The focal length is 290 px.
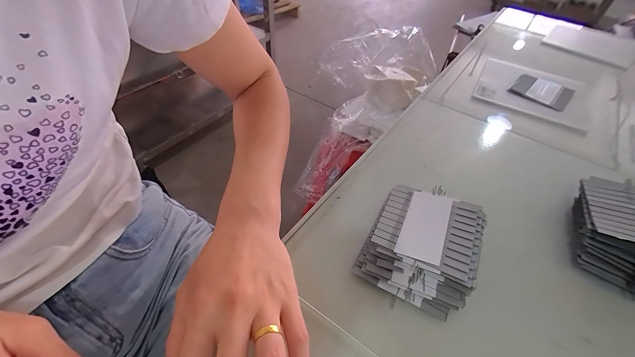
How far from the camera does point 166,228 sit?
1.224 feet

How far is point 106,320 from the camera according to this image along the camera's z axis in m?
0.280

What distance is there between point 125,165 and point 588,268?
1.572ft

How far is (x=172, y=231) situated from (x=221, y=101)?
126.9 centimetres

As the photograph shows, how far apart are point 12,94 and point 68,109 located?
26mm

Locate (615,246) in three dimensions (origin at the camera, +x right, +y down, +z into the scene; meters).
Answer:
(0.260, 0.060, 0.249)

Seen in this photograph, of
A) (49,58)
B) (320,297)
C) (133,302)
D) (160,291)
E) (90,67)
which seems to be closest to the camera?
(49,58)

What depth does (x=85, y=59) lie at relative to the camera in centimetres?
18.6

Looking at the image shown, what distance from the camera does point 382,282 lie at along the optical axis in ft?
0.764

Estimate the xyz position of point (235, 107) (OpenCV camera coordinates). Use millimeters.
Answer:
(-97, -84, 339)

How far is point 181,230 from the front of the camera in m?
0.388

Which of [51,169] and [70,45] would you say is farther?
[51,169]

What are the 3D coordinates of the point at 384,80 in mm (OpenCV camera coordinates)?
(185, -271, 791)

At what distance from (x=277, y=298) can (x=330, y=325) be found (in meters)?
0.053

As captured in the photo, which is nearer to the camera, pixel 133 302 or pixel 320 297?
pixel 320 297

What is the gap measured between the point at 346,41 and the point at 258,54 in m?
0.488

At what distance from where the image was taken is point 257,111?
0.307 metres

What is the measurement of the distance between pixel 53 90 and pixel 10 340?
0.151 meters

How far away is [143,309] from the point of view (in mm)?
316

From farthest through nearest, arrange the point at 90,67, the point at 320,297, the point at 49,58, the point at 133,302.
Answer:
the point at 133,302 > the point at 320,297 > the point at 90,67 > the point at 49,58

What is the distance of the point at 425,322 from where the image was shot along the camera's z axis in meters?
0.221

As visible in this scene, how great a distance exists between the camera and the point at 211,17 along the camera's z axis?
244 mm

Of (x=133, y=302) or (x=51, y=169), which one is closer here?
(x=51, y=169)
